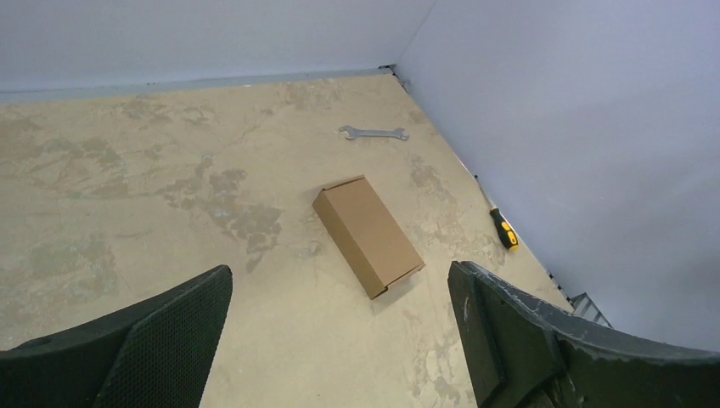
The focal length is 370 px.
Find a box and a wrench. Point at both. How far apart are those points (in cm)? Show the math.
Box: at (379, 251), depth ≈ 55.1 cm
Wrench: at (356, 133), depth ≈ 74.8 cm
Offset across the image ≈ 22.0 cm
Depth offset = 74.8 − 55.1 = 19.7 cm
Distance = √(offset across the image² + depth offset²) = √(22.0² + 19.7²) = 29.5 cm
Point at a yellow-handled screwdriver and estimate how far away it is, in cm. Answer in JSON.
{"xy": [506, 234], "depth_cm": 76.8}
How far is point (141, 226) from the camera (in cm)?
46.2
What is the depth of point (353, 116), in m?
0.78
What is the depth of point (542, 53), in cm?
73.0
